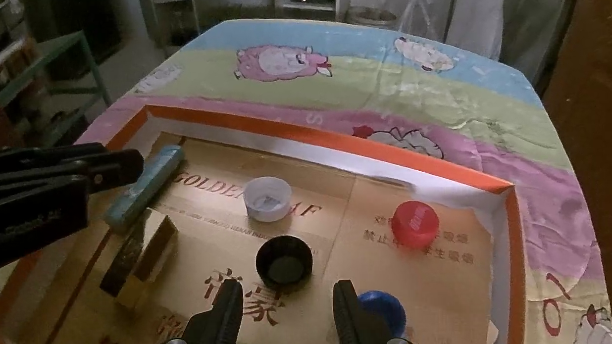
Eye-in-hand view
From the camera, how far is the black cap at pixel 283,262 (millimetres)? 163mm.
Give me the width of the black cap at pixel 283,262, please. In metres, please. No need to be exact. 0.03m.
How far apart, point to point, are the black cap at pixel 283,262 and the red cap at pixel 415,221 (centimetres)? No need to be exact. 8cm.
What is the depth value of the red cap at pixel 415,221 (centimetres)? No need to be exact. 17cm.
